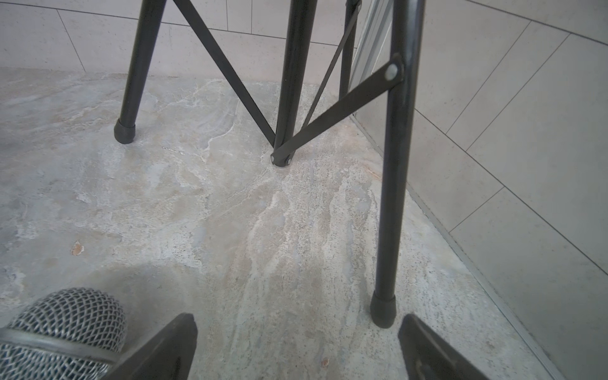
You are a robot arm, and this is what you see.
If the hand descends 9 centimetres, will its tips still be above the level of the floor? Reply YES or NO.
NO
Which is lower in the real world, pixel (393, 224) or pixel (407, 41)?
pixel (393, 224)
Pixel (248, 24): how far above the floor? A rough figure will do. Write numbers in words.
eight centimetres
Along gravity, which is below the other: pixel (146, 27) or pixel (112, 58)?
pixel (112, 58)
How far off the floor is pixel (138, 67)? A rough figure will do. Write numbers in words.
eight centimetres
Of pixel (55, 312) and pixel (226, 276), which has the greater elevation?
pixel (55, 312)
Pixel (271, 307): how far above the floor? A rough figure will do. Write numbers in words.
zero centimetres
